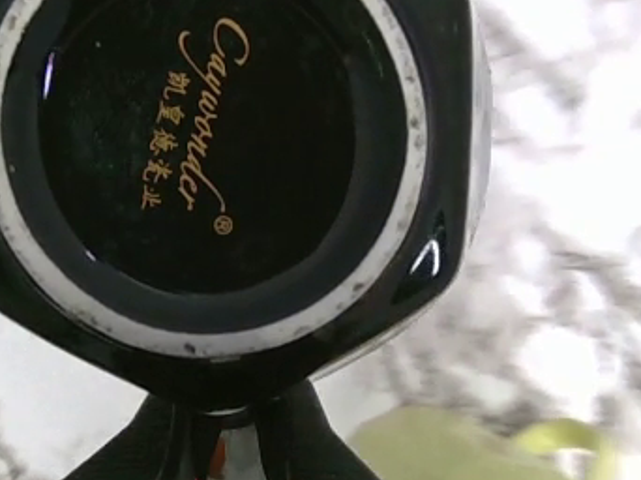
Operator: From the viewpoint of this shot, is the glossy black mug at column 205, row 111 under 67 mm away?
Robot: No
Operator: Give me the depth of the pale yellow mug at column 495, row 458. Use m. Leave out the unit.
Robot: 0.276
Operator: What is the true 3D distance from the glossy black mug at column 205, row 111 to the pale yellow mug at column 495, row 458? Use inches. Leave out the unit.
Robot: 8.8
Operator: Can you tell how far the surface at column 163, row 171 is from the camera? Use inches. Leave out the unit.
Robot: 3.7
